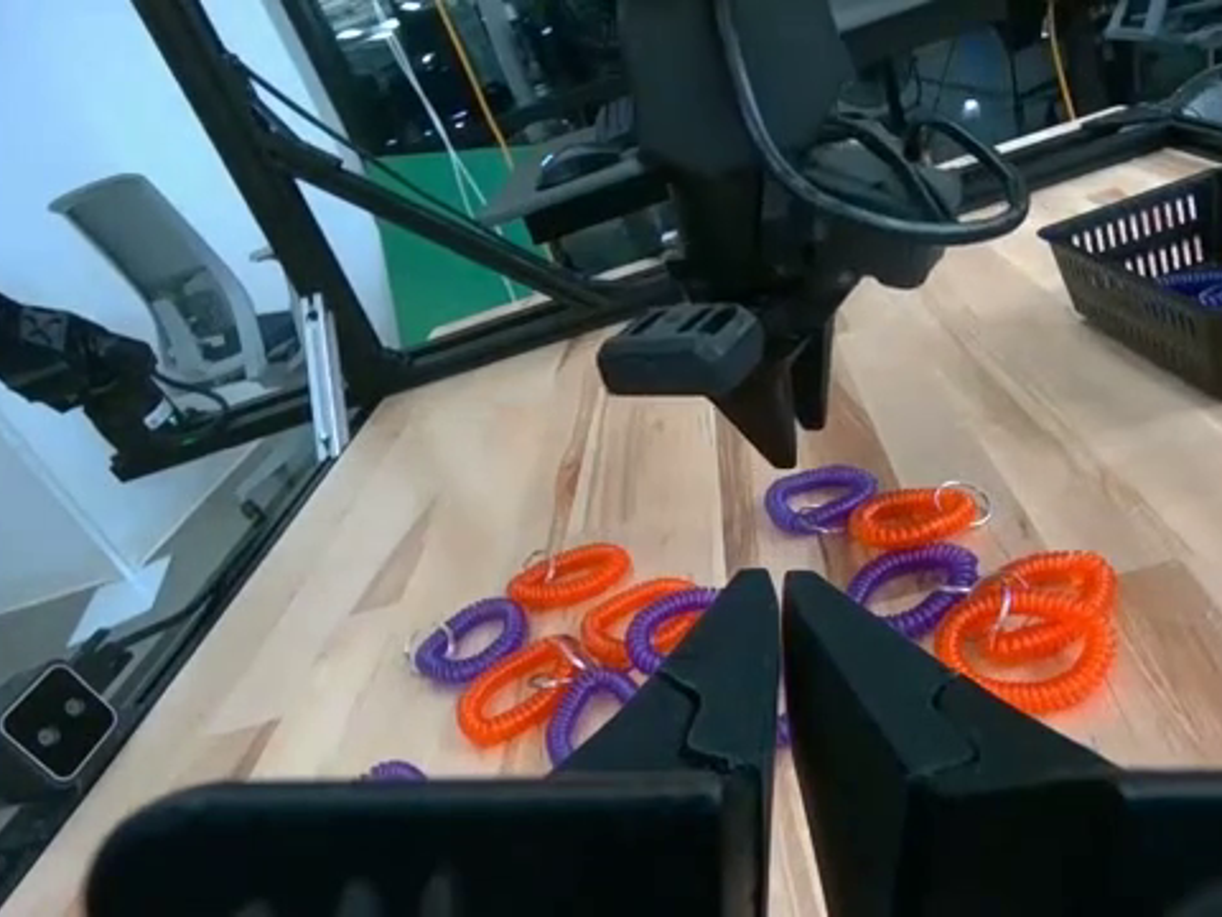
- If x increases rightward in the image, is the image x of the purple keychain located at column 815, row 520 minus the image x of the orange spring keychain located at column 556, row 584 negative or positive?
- Positive.
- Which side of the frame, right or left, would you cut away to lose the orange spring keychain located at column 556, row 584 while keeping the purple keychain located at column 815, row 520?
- Left.
